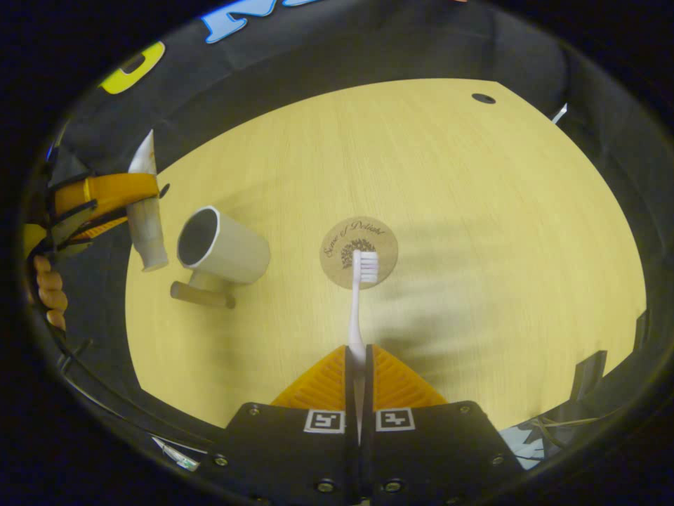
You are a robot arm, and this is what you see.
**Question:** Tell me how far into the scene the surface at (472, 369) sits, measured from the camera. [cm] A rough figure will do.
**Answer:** 20 centimeters

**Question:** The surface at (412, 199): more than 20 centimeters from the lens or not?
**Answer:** yes

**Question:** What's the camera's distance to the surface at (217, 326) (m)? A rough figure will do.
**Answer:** 0.31 meters

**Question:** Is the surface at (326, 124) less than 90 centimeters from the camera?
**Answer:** yes

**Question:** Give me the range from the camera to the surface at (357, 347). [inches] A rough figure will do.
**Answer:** 5 inches

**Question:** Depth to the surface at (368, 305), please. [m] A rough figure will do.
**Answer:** 0.26 meters

